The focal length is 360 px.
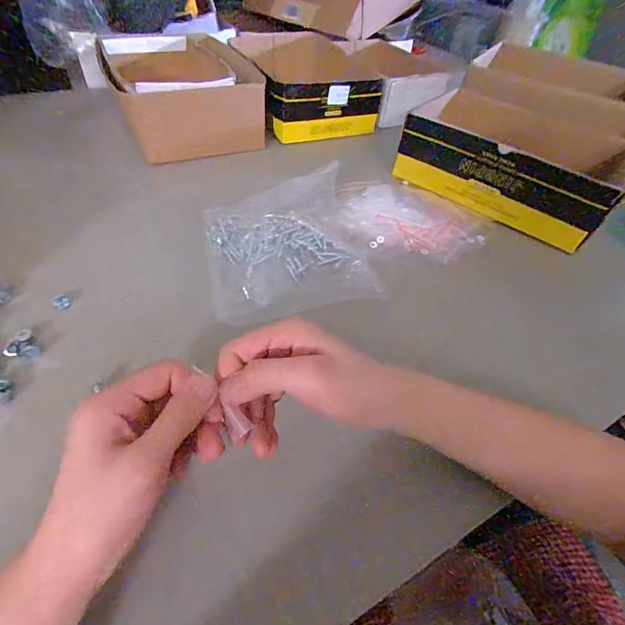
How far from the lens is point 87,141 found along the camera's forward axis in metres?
0.802

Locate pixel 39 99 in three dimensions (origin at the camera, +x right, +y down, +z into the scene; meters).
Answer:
(-0.565, -0.440, 0.735)

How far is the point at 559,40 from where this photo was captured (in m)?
1.257

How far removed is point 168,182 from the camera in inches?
24.35

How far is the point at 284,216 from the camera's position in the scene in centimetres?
49.7

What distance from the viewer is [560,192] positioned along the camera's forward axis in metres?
0.476

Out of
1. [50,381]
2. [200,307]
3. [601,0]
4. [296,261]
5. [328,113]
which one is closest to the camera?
[50,381]

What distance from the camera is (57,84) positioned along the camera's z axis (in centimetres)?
74.0

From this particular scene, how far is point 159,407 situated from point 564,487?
0.323 metres

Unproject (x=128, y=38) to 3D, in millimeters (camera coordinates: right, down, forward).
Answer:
(-341, -508, 659)

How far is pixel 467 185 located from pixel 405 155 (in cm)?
11.2

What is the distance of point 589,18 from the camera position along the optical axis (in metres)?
1.177

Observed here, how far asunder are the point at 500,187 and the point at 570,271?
15.6cm

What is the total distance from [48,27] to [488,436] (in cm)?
101.2

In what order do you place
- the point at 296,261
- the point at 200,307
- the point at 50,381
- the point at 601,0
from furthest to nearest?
the point at 601,0
the point at 296,261
the point at 200,307
the point at 50,381

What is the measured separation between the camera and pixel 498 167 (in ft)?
1.671

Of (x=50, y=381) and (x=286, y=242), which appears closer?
(x=50, y=381)

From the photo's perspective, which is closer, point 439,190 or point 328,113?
point 439,190

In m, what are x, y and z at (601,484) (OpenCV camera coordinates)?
(0.224, 0.134, 0.276)

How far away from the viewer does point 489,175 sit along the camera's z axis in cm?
51.8

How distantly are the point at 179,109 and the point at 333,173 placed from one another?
0.303 meters

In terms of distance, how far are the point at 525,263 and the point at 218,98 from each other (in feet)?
1.830

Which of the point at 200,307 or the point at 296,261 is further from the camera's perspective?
the point at 296,261
